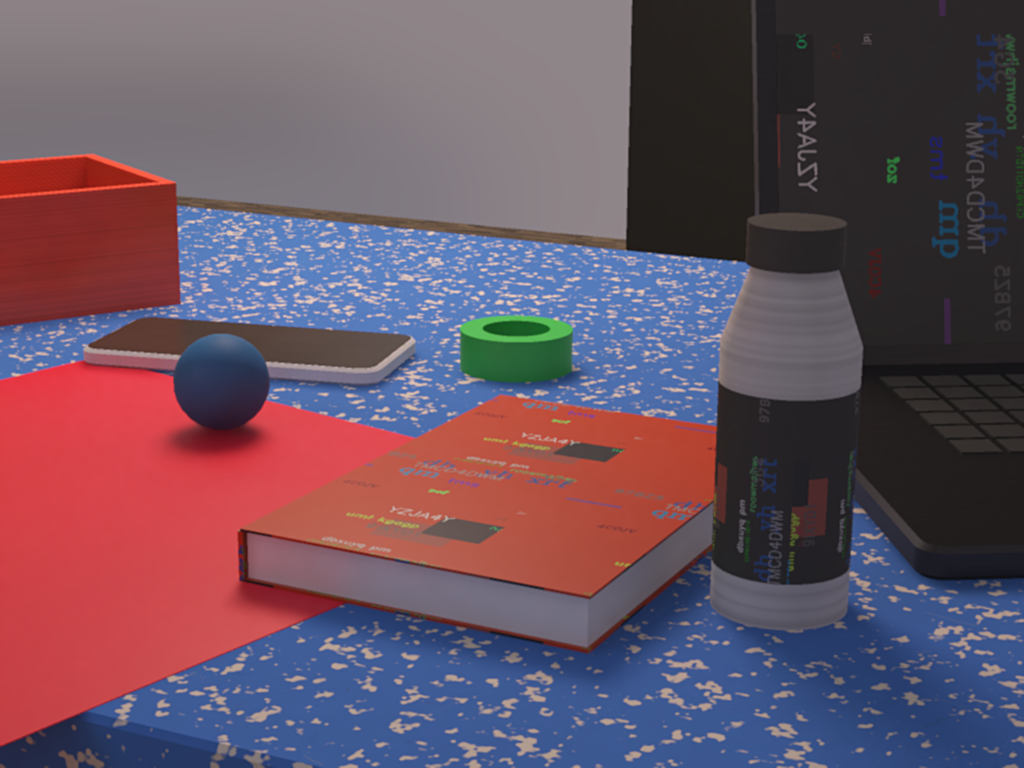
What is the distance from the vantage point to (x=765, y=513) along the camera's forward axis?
580mm

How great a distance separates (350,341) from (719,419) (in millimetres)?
346

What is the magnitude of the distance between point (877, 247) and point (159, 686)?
43.5 centimetres

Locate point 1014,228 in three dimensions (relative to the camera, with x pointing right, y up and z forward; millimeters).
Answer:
(228, 71, 861)

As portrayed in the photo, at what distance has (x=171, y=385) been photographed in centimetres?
85.6

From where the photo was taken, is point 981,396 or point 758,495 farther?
point 981,396

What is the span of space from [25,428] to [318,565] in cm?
23.1

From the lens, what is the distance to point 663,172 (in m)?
2.31

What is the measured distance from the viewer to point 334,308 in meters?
1.01

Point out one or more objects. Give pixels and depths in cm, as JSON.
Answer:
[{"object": "phone", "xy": [274, 342], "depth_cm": 90.0}, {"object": "ball", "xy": [221, 381], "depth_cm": 76.7}]

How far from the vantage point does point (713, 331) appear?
966mm

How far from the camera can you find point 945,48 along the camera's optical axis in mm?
858

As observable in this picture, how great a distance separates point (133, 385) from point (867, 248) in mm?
337

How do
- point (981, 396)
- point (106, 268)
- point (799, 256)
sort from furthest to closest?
point (106, 268)
point (981, 396)
point (799, 256)

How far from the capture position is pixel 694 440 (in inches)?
28.23

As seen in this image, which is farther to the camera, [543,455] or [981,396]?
[981,396]

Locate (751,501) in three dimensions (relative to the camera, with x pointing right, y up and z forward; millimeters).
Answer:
(73, -36, 581)

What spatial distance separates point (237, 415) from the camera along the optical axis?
0.78 meters
